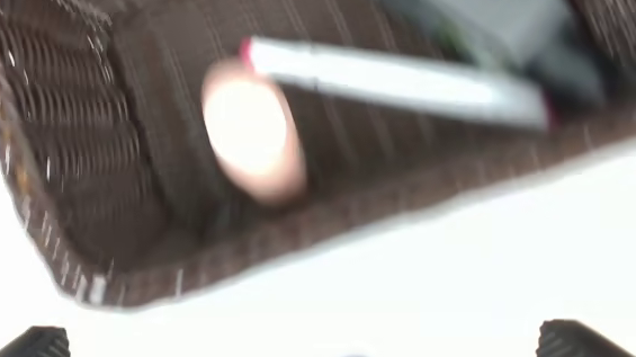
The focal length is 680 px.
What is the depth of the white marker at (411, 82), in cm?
32.4
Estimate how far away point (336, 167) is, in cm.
34.0
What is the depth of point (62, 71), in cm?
29.3
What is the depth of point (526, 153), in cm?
23.7
